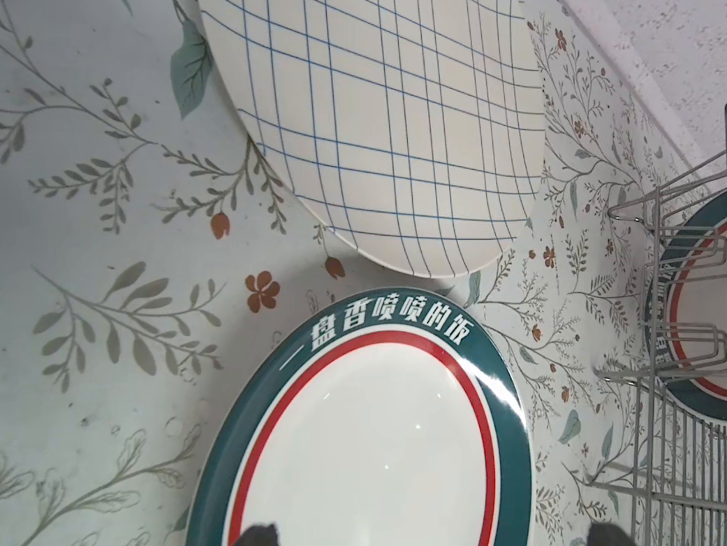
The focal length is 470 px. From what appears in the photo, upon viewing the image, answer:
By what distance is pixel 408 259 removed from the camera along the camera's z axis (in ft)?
0.82

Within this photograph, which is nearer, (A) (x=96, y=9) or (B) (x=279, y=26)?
(A) (x=96, y=9)

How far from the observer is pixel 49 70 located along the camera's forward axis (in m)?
0.18

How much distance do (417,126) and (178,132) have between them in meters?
0.13

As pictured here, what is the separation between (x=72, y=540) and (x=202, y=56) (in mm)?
174

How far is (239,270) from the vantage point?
209mm

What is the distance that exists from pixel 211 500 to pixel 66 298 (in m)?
0.08

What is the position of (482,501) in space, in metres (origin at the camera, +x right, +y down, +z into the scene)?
(0.071, 0.126, 0.265)

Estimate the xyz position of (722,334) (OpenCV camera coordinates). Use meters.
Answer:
(0.299, 0.048, 0.346)

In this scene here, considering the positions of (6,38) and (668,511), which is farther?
(668,511)

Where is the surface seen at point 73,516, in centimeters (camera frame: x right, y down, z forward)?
(-9.1, 7.4, 16.8)

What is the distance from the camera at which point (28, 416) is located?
16.7 cm

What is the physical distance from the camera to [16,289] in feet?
0.56

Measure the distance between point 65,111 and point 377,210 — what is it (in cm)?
12.9

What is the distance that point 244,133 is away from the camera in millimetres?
218

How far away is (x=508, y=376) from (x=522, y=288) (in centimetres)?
7.8

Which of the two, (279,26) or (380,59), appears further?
(380,59)

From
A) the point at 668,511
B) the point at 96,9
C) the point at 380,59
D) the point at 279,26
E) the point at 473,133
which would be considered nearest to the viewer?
the point at 96,9

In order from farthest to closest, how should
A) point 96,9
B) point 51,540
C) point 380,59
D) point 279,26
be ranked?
point 380,59 → point 279,26 → point 96,9 → point 51,540

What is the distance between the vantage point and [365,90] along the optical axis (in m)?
0.25

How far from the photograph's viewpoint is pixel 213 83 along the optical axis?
214 mm

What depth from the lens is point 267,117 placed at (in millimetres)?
215

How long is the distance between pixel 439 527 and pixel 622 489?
0.656 ft
